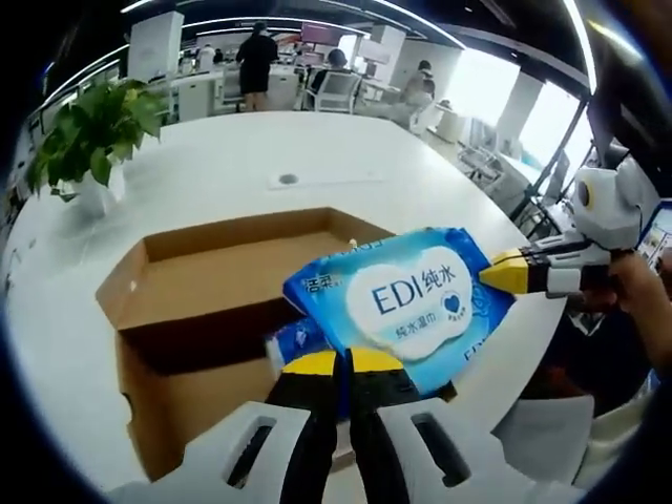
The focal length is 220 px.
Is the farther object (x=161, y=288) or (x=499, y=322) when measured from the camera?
(x=161, y=288)

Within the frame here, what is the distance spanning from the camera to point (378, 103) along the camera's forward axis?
8.258 ft

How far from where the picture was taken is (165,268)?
222 mm

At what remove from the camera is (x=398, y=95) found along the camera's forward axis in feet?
8.190

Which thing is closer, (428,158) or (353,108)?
(428,158)

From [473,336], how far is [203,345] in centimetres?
25.3

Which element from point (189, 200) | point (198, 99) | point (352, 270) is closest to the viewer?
point (352, 270)

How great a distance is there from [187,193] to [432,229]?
455mm

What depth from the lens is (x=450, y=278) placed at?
161mm

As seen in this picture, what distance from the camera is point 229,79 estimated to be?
189.3 cm

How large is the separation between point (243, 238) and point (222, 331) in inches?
5.96

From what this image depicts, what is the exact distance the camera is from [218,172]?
1.422 feet

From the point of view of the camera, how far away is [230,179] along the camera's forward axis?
42.5 centimetres

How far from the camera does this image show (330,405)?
0.208ft

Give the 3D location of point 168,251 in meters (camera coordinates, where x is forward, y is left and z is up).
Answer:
(0.242, 0.250, -0.002)

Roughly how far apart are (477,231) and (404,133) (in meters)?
0.669

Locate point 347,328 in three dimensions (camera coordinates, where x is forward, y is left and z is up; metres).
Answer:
(0.119, -0.002, -0.044)
